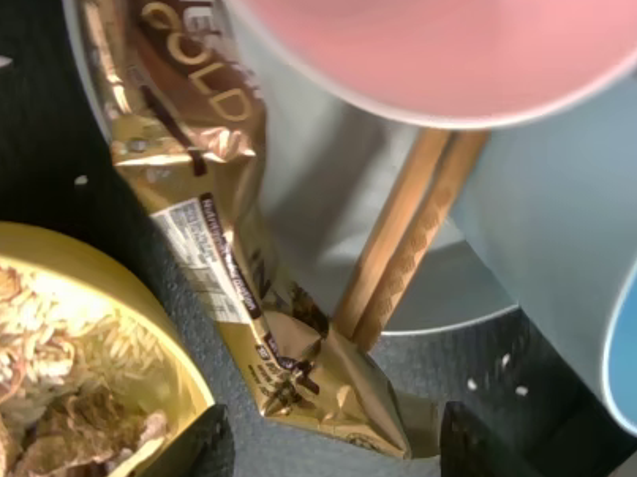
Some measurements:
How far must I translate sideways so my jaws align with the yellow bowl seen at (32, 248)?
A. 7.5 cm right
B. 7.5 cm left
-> B.
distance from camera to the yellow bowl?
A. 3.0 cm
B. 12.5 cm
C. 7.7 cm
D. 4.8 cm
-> B.
